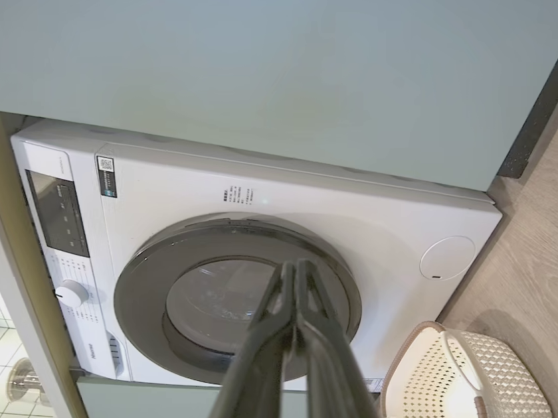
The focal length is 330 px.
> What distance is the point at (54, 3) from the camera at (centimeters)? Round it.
41 centimeters.
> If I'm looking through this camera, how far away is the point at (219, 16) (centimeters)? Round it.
41 centimeters.
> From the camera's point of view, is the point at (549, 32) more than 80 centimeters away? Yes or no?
No.
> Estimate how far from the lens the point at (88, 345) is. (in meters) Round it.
0.76 meters.
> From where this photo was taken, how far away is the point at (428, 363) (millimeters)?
637 millimeters.
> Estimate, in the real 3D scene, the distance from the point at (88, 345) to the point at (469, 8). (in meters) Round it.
0.98 meters.
